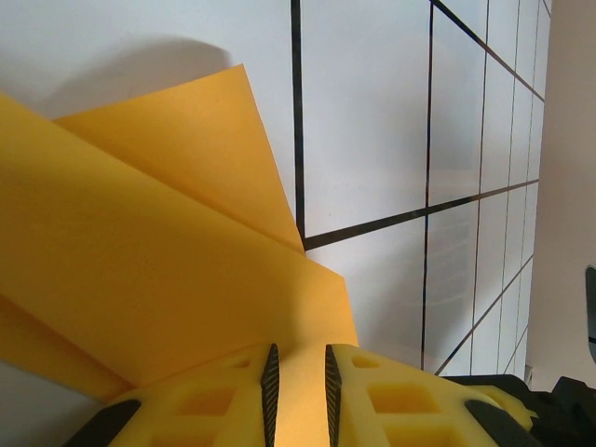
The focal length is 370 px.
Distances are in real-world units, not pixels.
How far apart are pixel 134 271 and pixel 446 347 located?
0.213 metres

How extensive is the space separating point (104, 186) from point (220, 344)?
0.140ft

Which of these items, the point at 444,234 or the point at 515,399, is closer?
the point at 515,399

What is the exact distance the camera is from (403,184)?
0.532ft

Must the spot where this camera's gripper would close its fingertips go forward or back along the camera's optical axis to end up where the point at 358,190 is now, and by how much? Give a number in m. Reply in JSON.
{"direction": "forward", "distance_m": 0.039}

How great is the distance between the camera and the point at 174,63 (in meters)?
0.074

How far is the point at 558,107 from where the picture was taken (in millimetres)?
497

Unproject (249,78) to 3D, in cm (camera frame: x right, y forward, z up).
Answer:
(-1.2, 9.0, 3.6)

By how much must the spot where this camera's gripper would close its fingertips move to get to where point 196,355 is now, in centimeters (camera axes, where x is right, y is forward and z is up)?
(-2.3, -1.4, 0.6)

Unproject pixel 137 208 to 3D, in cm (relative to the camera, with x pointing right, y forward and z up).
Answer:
(-3.0, 6.8, 0.3)

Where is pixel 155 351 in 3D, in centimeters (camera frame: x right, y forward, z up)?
(-2.8, 7.3, -2.5)

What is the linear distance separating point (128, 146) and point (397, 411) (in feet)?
0.235

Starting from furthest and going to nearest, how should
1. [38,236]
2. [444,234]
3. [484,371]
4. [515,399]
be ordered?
1. [484,371]
2. [444,234]
3. [515,399]
4. [38,236]

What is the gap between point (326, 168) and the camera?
0.117 metres

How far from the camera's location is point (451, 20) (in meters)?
0.191

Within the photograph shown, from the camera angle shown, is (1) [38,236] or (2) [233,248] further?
(2) [233,248]

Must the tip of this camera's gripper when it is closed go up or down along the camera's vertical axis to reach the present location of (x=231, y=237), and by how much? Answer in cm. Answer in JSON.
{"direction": "up", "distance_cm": 3.2}

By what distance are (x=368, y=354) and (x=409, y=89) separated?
121 mm

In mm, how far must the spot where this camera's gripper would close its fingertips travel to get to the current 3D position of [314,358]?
18

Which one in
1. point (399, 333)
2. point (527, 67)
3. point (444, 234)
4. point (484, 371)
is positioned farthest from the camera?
point (527, 67)

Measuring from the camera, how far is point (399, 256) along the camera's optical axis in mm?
165

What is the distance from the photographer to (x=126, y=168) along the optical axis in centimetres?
6.6

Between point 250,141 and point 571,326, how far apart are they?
63.1 centimetres

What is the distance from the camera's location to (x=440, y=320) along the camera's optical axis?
0.215m

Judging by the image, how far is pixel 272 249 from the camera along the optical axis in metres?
0.095

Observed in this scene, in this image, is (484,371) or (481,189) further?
(484,371)

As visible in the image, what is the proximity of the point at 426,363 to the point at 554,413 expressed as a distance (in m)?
0.066
